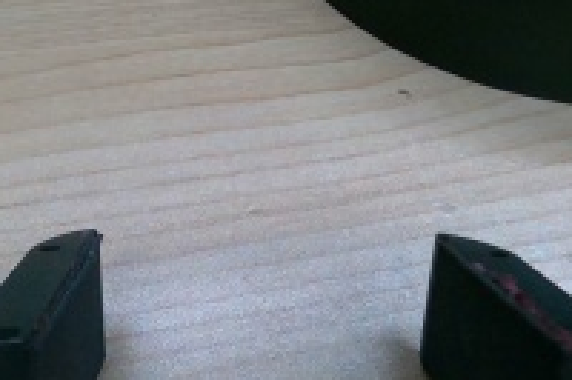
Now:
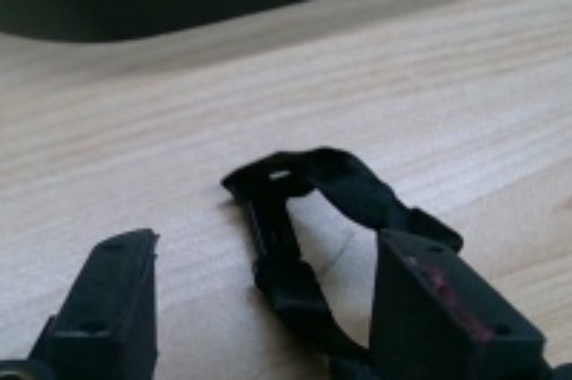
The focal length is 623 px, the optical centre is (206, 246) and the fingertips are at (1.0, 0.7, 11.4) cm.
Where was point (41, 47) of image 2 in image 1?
[518, 102]
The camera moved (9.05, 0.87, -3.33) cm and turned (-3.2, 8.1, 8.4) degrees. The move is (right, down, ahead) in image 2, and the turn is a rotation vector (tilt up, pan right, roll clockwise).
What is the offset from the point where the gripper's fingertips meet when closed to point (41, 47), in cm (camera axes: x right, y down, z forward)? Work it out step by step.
In image 1: (518, 102)
Lens distortion: small
Corrected for the turn = (518, 102) rotated by (3.2, -8.1, -8.4) degrees = (393, 38)
Disparity in x = 393 - 41 = 352 px
Pixels from centre = 393 - 206 = 187 px
Depth = (focal length · move right - pixels from centre · move ahead) / disparity = (623 · 9.05 - 187 · (-3.33)) / 352 = (5638.15 - (-622.71)) / 352 = 6260.86 / 352 = 17.8 cm
Right of the camera = (x - centre x) · depth / focal length = (41 - 206) · 17.8 / 623 = -4.7 cm
Down from the camera = (y - centre y) · depth / focal length = (47 - 246) · 17.8 / 623 = -5.7 cm
From the fingertips = (right, down, depth) - fingertips = (-4.7, -5.7, 17.8) - (1.0, 0.7, 11.4) = (-5.7, -6.4, 6.4) cm
Would closing now pinch that exact spot? no
